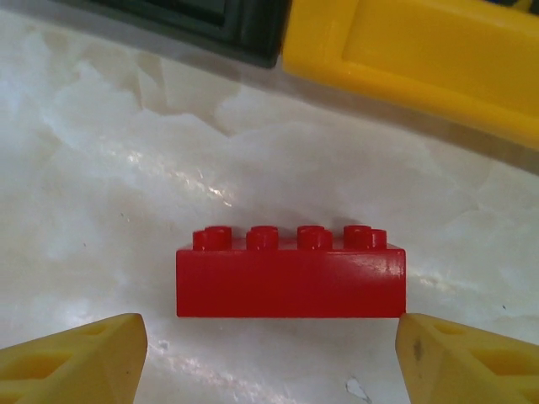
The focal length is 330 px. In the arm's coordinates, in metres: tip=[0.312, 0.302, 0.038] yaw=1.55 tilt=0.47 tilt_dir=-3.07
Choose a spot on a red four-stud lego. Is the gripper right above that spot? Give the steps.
Red four-stud lego: pixel (290, 279)
Spot straight below the gripper: (272, 328)
Offset right in the image: about 0.005 m
Offset up in the image: about 0.014 m
Image right, in the arm's axes = (cos(yaw), sin(yaw)) = (cos(1.55), sin(1.55)) = (0.021, 1.000)
Image up, in the arm's axes = (-sin(yaw), cos(yaw)) = (-1.000, 0.021)
Move = offset right * image right + offset up * image up = 0.005 * (0.021, 1.000) + 0.014 * (-1.000, 0.021) = (-0.014, 0.005) m
Goal = tip + move = (0.312, 0.302) + (-0.014, 0.005) = (0.298, 0.307) m
Distance to move = sqrt((-0.014)^2 + 0.005^2) = 0.015 m
Lined up (within 0.02 m)? 0.015 < 0.02, so yes
